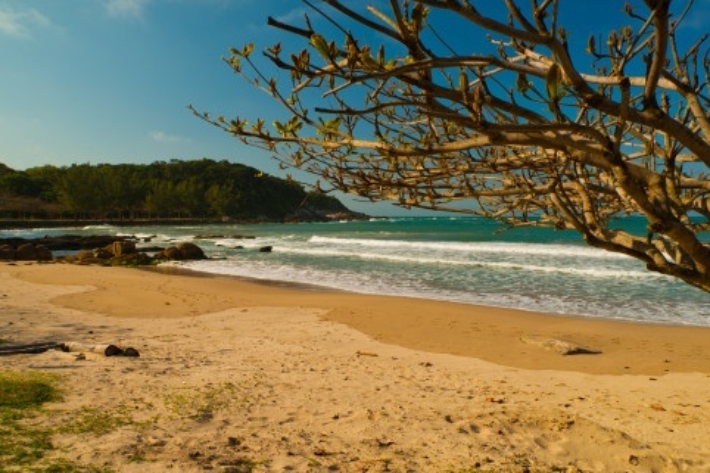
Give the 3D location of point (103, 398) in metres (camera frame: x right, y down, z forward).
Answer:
(-2.78, 1.80, 5.67)

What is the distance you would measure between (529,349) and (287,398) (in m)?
6.08

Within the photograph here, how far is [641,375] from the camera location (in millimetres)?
8752

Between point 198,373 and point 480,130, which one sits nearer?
point 480,130

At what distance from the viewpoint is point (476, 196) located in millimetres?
3827

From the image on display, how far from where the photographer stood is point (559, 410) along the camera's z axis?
6321mm

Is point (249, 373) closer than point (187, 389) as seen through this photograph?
No

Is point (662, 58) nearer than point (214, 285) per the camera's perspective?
Yes

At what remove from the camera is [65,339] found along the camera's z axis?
30.5ft

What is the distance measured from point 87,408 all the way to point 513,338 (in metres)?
9.10

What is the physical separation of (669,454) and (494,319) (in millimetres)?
9102

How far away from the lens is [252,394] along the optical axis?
642 cm

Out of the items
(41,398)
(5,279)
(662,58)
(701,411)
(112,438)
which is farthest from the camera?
(5,279)

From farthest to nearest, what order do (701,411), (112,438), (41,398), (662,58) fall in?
(701,411) > (41,398) > (112,438) > (662,58)

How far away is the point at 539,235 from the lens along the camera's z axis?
58813 millimetres

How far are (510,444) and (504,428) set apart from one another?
430 millimetres

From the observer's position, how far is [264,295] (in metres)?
18.5

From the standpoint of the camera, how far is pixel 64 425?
15.6ft

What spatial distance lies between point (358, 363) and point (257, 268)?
20859 millimetres

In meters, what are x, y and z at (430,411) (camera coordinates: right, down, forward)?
(0.92, 2.12, 6.13)

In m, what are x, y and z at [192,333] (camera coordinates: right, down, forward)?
(-3.40, 2.04, 10.75)

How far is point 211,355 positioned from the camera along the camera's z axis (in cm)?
863

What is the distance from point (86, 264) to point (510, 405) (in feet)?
90.8
